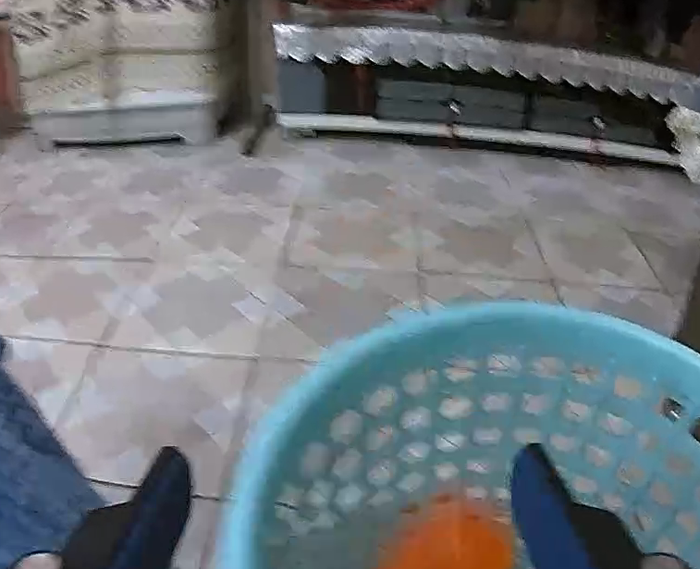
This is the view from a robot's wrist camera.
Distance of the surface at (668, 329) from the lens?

~1.10 meters.

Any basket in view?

Yes.

